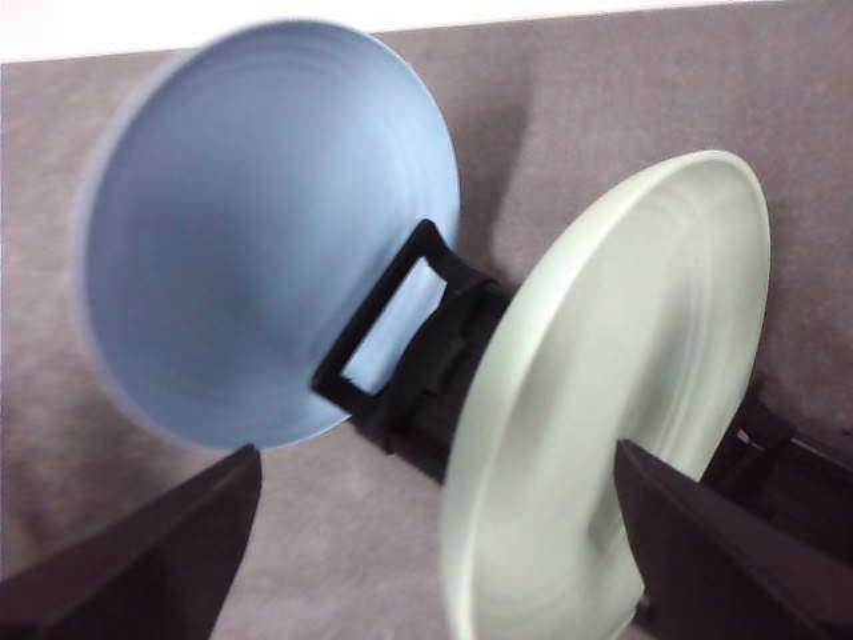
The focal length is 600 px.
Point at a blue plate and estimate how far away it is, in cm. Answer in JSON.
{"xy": [259, 186], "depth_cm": 27.6}
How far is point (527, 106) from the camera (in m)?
0.42
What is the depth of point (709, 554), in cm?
9.0
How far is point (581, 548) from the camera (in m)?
0.26
